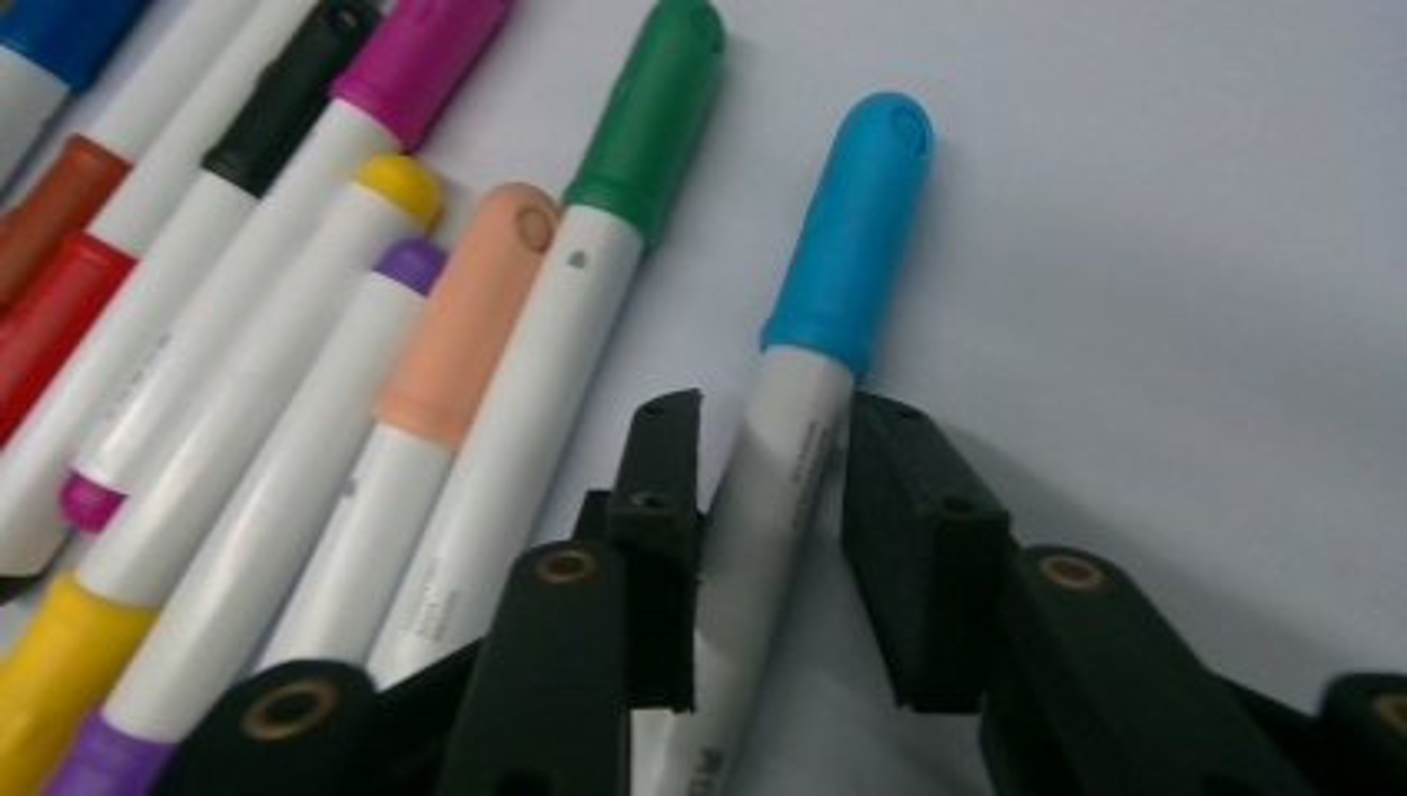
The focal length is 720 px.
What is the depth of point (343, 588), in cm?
11.3
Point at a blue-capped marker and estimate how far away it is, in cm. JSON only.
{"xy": [827, 313], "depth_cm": 11.0}
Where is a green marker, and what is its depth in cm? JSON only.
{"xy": [618, 197], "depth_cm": 12.1}
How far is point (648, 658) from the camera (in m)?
0.074
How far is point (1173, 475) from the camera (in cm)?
10.5
